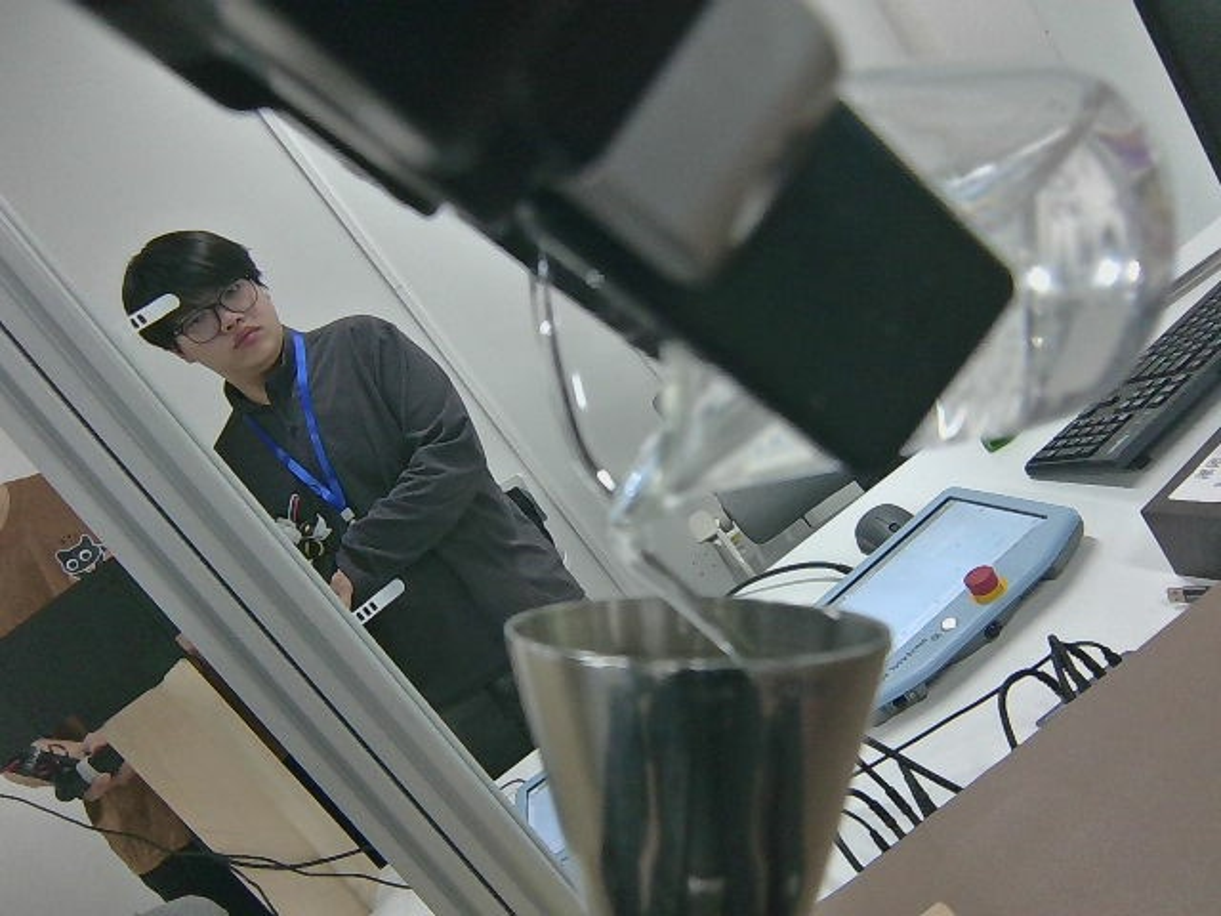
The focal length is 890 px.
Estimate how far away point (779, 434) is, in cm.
18.2
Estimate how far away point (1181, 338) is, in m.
1.01
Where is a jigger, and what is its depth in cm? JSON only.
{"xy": [697, 762], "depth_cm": 22.7}
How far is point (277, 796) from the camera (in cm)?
110.8
